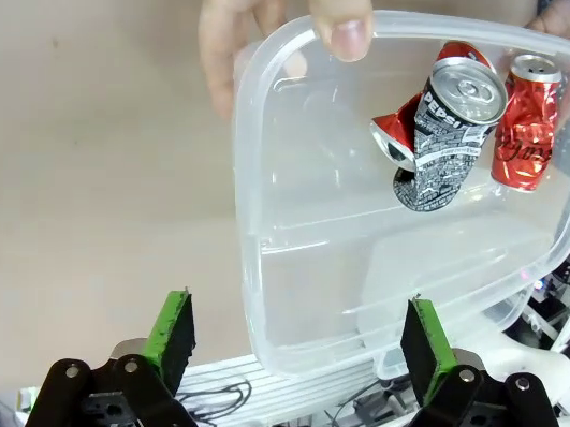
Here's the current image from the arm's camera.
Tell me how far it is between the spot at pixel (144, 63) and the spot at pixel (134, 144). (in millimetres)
78 millimetres
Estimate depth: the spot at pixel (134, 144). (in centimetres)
35.1 centimetres
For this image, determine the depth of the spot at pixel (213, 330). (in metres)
0.510 metres
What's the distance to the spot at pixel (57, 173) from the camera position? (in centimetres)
32.4 centimetres
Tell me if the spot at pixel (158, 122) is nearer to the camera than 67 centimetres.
Yes
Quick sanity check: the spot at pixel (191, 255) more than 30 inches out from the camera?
No
